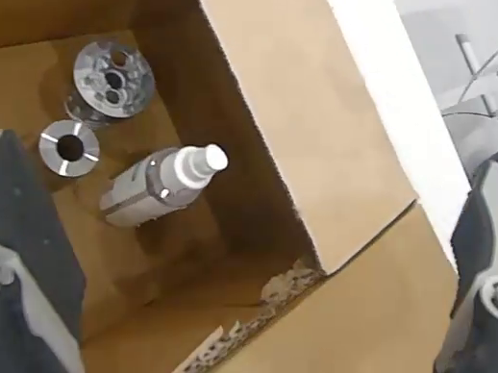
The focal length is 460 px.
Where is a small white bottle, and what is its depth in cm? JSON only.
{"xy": [161, 185], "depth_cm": 27.4}
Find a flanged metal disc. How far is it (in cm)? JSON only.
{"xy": [110, 81], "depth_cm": 32.4}
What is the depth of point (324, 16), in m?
0.327
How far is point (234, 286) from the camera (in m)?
0.292
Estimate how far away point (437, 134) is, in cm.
70.3
